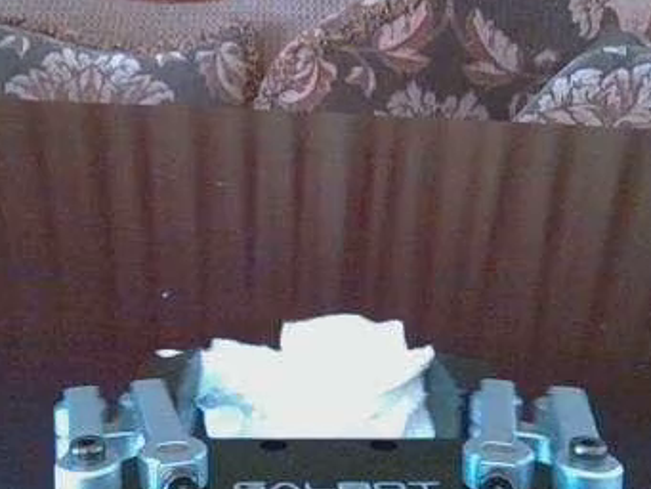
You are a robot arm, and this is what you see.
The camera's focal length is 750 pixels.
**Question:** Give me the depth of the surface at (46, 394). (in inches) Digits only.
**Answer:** 9.3

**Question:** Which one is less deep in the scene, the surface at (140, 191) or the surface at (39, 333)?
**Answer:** surface at (39, 333)

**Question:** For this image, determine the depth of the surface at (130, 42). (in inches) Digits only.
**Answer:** 59.2

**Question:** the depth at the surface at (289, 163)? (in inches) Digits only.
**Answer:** 15.8

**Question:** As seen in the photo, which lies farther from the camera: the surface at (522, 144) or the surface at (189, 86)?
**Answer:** surface at (189, 86)

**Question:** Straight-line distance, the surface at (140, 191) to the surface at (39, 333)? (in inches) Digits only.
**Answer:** 4.6

